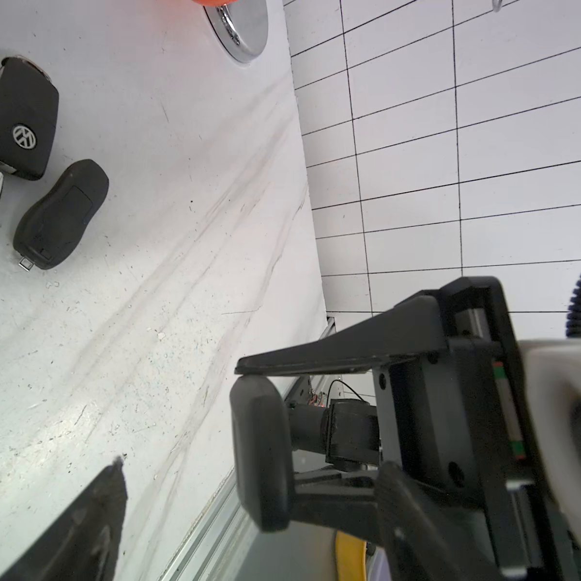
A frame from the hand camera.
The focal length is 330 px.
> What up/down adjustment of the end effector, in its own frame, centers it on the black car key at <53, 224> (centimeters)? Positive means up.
+3.1
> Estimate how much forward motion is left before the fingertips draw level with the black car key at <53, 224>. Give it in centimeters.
13.9
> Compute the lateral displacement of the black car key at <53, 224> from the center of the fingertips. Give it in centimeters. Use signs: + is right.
-12.1
